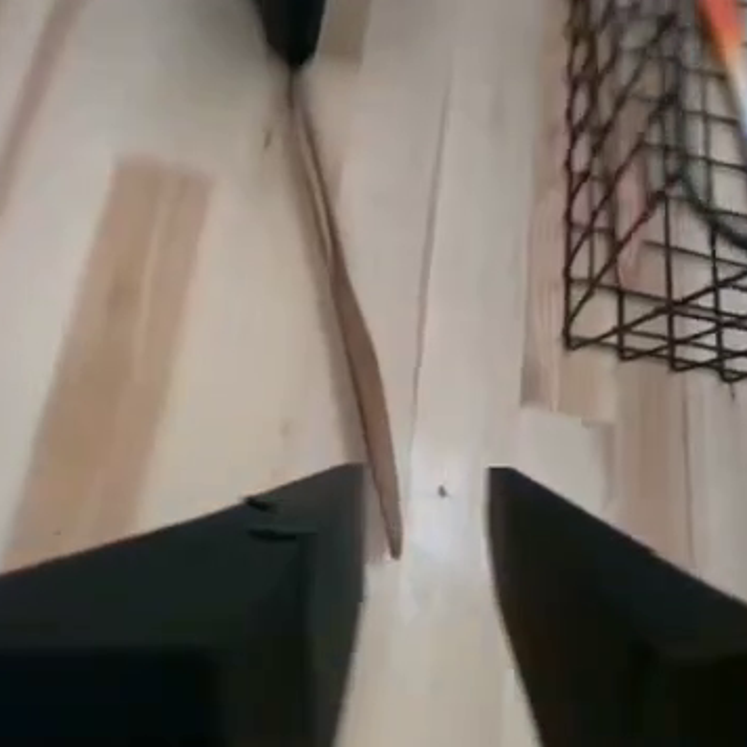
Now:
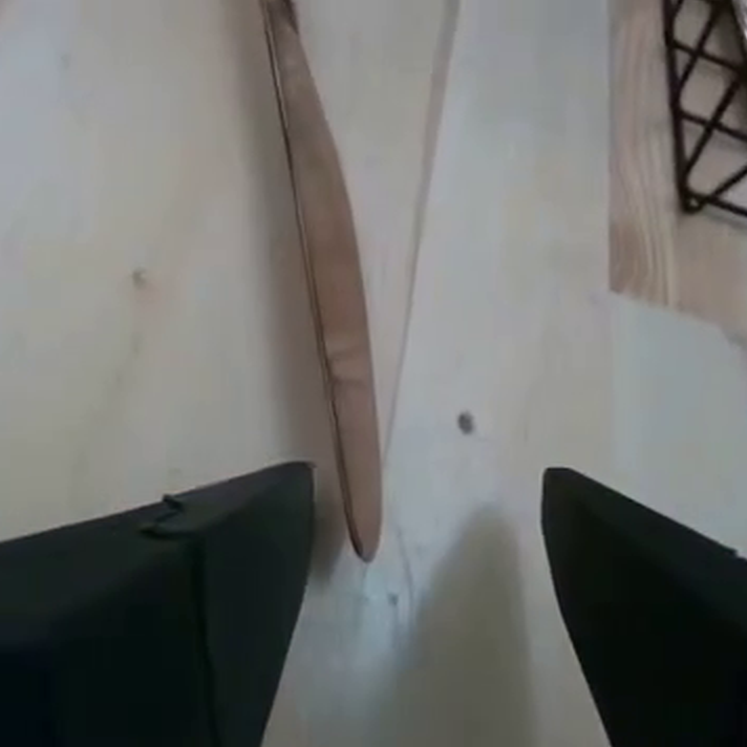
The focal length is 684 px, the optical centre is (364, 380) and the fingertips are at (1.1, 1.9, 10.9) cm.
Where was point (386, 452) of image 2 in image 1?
[406, 515]
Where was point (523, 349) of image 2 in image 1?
[472, 446]
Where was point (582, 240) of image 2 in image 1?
[506, 375]
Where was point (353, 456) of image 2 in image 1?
[388, 505]
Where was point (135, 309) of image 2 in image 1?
[283, 449]
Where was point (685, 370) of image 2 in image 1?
[558, 446]
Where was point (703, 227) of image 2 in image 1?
[578, 355]
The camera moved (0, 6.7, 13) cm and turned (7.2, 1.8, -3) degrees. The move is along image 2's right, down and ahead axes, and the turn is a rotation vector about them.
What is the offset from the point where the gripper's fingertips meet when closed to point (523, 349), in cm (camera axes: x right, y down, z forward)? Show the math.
Match in image 1: (472, 446)
Lens distortion: small
Corrected for the turn = (472, 446) rotated by (-7.2, -1.8, 3) degrees = (446, 539)
Parallax in y = 539 - 349 = 190 px
Pixels from centre = 539 - 380 = 159 px
Depth = (focal length * move down - pixels from centre * move ahead) / parallax = (684 * 6.7 - 159 * 13) / 190 = (4582.8 - 2067) / 190 = 2515.8 / 190 = 13.2 cm
Right of the camera = (x - centre x) * depth / focal length = (523 - 364) * 13.2 / 684 = 3.1 cm
Down from the camera = (y - centre y) * depth / focal length = (349 - 380) * 13.2 / 684 = -0.6 cm
Offset = (right, down, depth) - fingertips = (3.1, -0.6, 13.2) - (1.1, 1.9, 10.9) = (2.0, -2.5, 2.3) cm
Is that point where the fingertips would close? no
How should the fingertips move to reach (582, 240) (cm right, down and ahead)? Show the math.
Match in image 1: (506, 375)
Lens distortion: small
Corrected for the turn = (506, 375) rotated by (-7.2, -1.8, 3) degrees = (483, 468)
Parallax in y = 468 - 240 = 228 px
Pixels from centre = 468 - 380 = 88 px
Depth = (focal length * move down - pixels from centre * move ahead) / parallax = (684 * 6.7 - 88 * 13) / 228 = (4582.8 - 1144) / 228 = 3438.8 / 228 = 15.1 cm
Right of the camera = (x - centre x) * depth / focal length = (582 - 364) * 15.1 / 684 = 4.8 cm
Down from the camera = (y - centre y) * depth / focal length = (240 - 380) * 15.1 / 684 = -3.1 cm
Offset = (right, down, depth) - fingertips = (4.8, -3.1, 15.1) - (1.1, 1.9, 10.9) = (3.7, -5.0, 4.2) cm
Is that point where the fingertips would close? no
